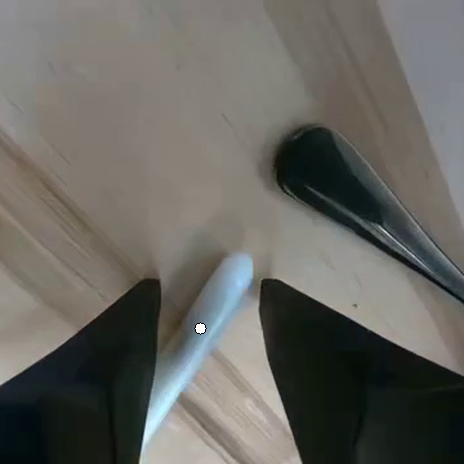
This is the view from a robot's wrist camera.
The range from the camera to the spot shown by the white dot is 11 cm.
